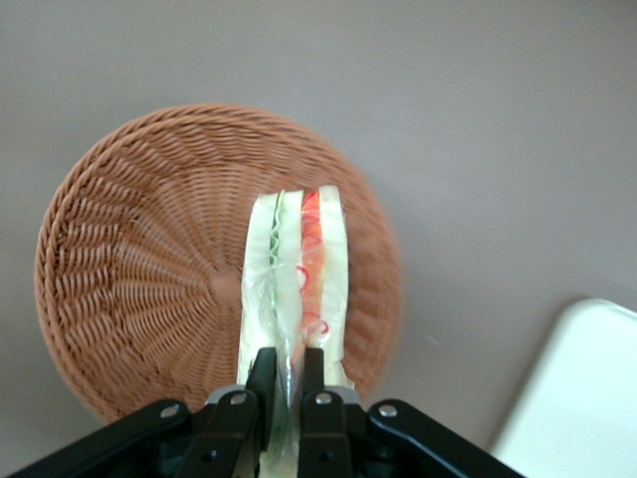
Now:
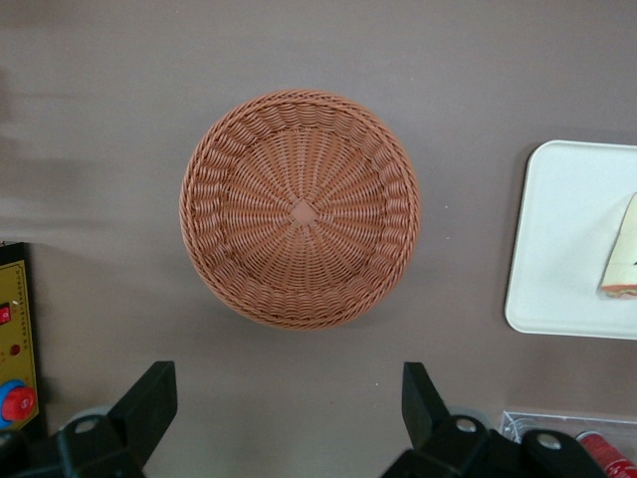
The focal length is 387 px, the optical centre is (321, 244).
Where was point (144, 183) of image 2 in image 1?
[19, 168]
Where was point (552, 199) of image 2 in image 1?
[581, 380]
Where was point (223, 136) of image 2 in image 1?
[137, 144]
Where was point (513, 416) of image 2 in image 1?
out of view
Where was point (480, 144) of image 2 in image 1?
[506, 273]
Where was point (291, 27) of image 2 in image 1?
[295, 22]
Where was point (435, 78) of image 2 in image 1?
[474, 161]
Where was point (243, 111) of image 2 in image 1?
[176, 117]
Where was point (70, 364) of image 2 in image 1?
out of view
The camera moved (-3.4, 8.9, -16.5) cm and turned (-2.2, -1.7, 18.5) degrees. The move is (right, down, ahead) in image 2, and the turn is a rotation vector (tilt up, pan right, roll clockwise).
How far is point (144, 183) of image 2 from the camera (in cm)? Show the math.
Same point in image 1: (19, 168)
Lens distortion: small
With the camera's turn undone = (19, 168) rotated by (2.2, 1.7, -18.5) degrees = (25, 251)
Parallax in x = 25 - 144 = -119 px
Pixels from centre = 25 - 321 = -296 px
Depth = (focal length * move right - pixels from centre * move ahead) / parallax = (387 * (-3.4) - (-296) * (-16.5)) / (-119) = (-1315.8 - 4884) / (-119) = -6199.8 / (-119) = 52.1 cm
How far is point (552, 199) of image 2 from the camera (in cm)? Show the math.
Same point in image 1: (581, 380)
Lens distortion: small
With the camera's turn undone = (581, 380) rotated by (2.2, 1.7, -18.5) degrees = (624, 275)
Parallax in y = 275 - 199 = 76 px
Pixels from centre = 275 - 244 = 31 px
Depth = (focal length * move down - pixels from centre * move ahead) / parallax = (387 * 8.9 - 31 * (-16.5)) / 76 = (3444.3 - (-511.5)) / 76 = 3955.8 / 76 = 52.1 cm
